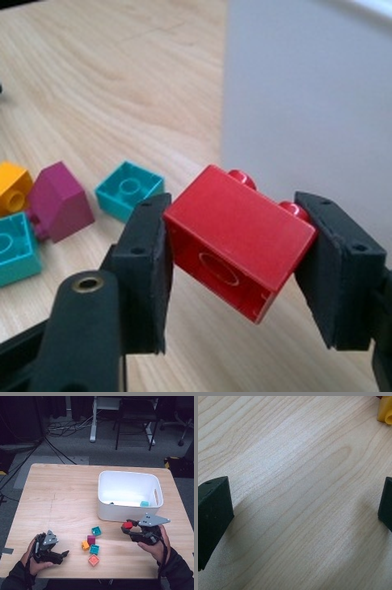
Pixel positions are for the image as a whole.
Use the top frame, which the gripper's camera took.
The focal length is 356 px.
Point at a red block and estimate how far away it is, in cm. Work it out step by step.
Position in the image: (237, 242)
Edge pixels: (178, 198), (290, 274)
Apparent size = √((290 - 178)² + (274 - 198)²) = 135 px
Physical size ≈ 3.2 cm
Distance from the camera = focal length × physical size / apparent size = 356 × 3.2 / 135 = 8.4 cm
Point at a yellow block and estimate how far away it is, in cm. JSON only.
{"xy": [0, 190], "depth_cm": 20.6}
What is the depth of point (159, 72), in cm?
35.1
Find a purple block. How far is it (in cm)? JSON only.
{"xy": [61, 201], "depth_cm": 20.1}
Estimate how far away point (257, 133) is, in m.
0.182
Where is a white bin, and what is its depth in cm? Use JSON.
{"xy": [388, 154], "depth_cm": 12.2}
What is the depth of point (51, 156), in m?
0.270
